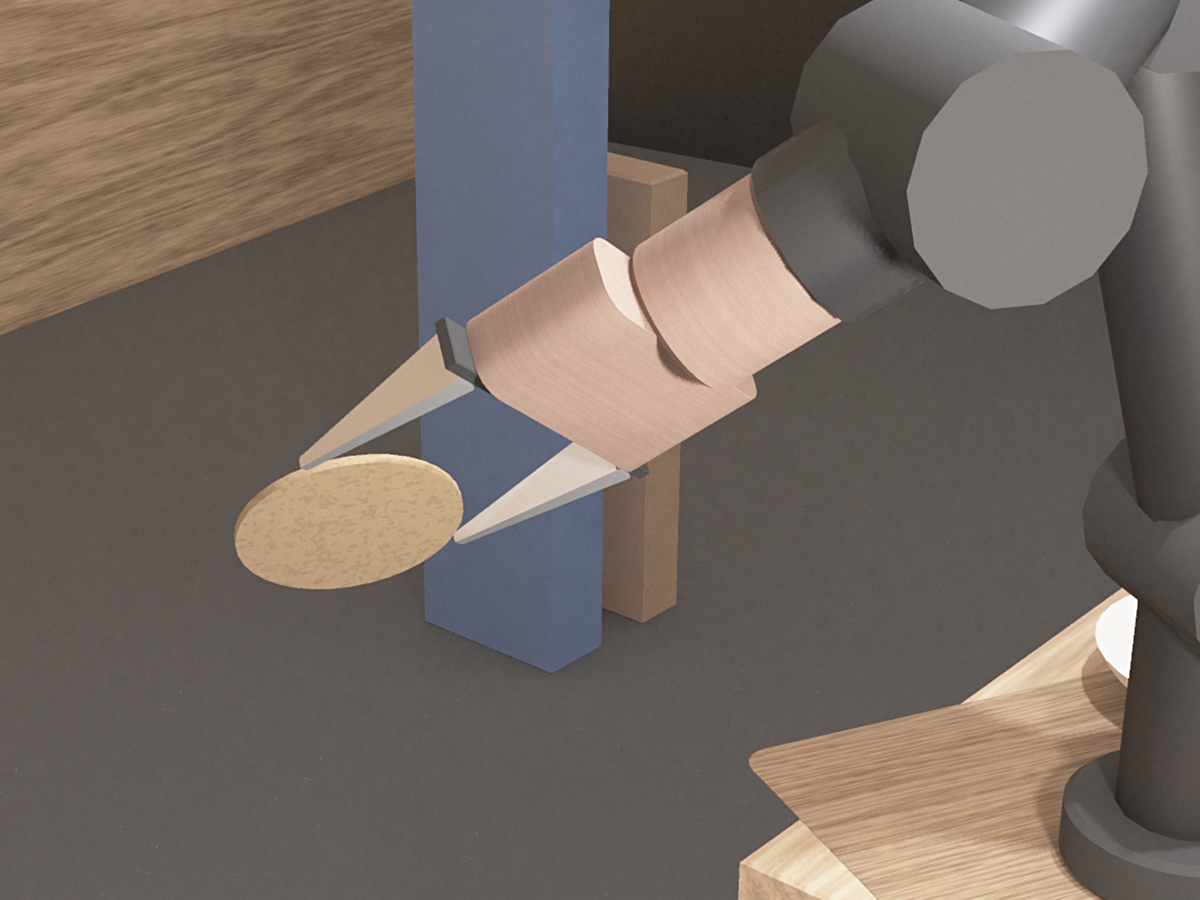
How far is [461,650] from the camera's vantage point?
2.90m

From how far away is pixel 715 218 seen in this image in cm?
85.0

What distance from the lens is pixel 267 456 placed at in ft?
11.38

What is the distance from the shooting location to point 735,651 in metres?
2.90

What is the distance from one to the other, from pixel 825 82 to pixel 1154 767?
449mm

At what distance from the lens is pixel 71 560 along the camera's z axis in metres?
3.13

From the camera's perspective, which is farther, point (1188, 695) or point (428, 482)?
point (1188, 695)

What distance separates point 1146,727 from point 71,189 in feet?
10.48

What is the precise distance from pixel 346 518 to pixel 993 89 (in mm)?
333

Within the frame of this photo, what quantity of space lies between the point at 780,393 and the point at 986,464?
41.2cm

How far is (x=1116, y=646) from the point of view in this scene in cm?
134.0

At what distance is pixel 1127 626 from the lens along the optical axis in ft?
4.46

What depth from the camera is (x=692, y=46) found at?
4.95 metres

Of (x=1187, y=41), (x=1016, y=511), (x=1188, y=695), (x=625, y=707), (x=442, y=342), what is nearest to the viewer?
(x=442, y=342)

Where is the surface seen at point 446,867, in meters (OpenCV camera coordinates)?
(-0.166, 0.451, 2.444)

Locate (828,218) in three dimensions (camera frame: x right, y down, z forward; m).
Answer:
(0.083, -0.084, 0.822)

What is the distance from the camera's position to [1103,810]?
1.15 m

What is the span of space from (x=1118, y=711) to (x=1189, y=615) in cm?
27.7

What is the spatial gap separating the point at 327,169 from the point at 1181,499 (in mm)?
3706

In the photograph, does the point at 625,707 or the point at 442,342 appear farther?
the point at 625,707

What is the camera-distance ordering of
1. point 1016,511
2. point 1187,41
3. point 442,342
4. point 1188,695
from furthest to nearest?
point 1016,511
point 1188,695
point 1187,41
point 442,342

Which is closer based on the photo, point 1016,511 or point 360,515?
point 360,515

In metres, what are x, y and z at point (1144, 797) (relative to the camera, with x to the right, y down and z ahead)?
(0.273, 0.174, 1.133)
